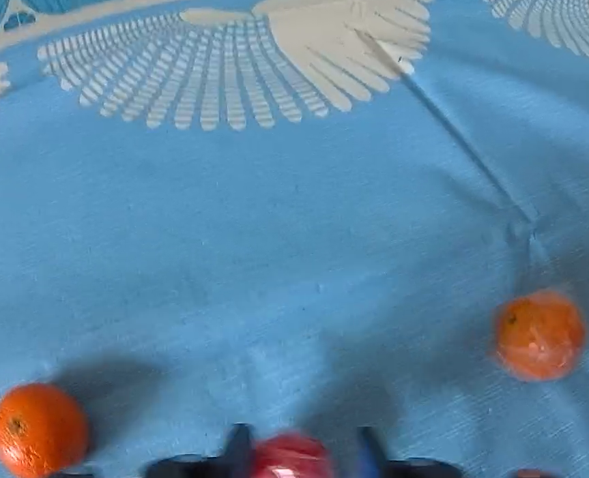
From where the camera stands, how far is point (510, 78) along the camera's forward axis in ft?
0.997

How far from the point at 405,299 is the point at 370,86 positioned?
138mm

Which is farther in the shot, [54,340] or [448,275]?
[448,275]

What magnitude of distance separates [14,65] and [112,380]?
0.761 ft

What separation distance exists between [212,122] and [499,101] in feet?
0.563

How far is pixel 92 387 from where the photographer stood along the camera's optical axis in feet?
0.613

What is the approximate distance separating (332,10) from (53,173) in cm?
21.5

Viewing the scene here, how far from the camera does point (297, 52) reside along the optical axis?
1.002ft

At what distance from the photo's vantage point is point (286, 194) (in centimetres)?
24.2

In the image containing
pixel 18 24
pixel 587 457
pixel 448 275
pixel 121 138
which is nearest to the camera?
pixel 587 457

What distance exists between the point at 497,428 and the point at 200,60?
26.0 cm

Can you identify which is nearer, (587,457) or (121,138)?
(587,457)

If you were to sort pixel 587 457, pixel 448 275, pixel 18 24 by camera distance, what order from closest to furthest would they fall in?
pixel 587 457, pixel 448 275, pixel 18 24

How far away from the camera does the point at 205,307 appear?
208 millimetres

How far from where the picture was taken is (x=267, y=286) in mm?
214

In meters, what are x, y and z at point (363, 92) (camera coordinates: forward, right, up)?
(0.286, 0.039, 0.086)

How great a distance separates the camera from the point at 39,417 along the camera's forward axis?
0.512 feet

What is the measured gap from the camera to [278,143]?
261 millimetres

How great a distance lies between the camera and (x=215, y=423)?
181 mm

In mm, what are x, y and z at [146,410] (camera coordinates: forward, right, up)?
(183, -58, -65)

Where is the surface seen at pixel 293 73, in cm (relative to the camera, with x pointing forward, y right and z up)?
(29.3, -0.1, 9.9)

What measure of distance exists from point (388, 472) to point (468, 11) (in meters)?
0.353
